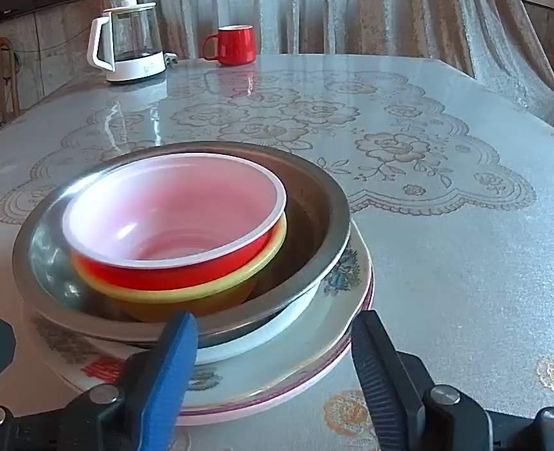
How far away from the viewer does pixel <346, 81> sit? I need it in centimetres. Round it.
approx. 67 cm
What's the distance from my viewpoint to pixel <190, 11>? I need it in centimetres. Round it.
approx. 175 cm
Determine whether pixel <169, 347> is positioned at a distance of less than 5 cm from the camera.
nope
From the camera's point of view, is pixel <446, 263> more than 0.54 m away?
nope
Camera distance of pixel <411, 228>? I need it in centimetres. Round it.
approx. 29 cm
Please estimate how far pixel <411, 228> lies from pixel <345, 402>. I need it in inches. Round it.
approx. 6 in
